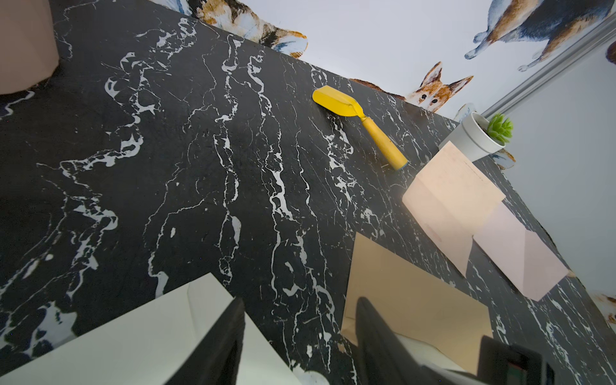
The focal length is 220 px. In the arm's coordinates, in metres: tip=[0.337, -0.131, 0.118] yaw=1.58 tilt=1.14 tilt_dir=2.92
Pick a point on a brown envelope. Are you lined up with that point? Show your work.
Brown envelope: at (426, 310)
Spot straight below the gripper: (243, 329)
Gap right in the image ≈ 0.218 m
Gap up in the image ≈ 0.023 m
Image right, in the arm's axes = (cos(yaw), sin(yaw)) = (cos(1.58), sin(1.58)) = (-0.009, 1.000)
Image up, in the arm's axes = (-sin(yaw), cos(yaw)) = (-1.000, -0.009)
Move = gap right × image right + gap up × image up = 0.218 × (-0.009, 1.000) + 0.023 × (-1.000, -0.009) = (-0.025, 0.218) m
Target = tip + move = (0.337, -0.131) + (-0.025, 0.218) = (0.312, 0.087) m
Length of the move = √((-0.025)² + 0.218²) = 0.219 m
Lined up (within 0.02 m)? 0.219 ≥ 0.02, so no
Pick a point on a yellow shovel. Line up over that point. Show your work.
Yellow shovel: at (328, 97)
Spot straight below the gripper: (243, 329)
Gap right in the image ≈ 0.091 m
Gap up in the image ≈ 0.319 m
Image right, in the arm's axes = (cos(yaw), sin(yaw)) = (cos(1.58), sin(1.58)) = (-0.009, 1.000)
Image up, in the arm's axes = (-sin(yaw), cos(yaw)) = (-1.000, -0.009)
Move = gap right × image right + gap up × image up = 0.091 × (-0.009, 1.000) + 0.319 × (-1.000, -0.009) = (-0.320, 0.088) m
Target = tip + move = (0.337, -0.131) + (-0.320, 0.088) = (0.017, -0.043) m
Length of the move = √((-0.320)² + 0.088²) = 0.332 m
Lined up already (within 0.02 m)? 0.332 ≥ 0.02, so no
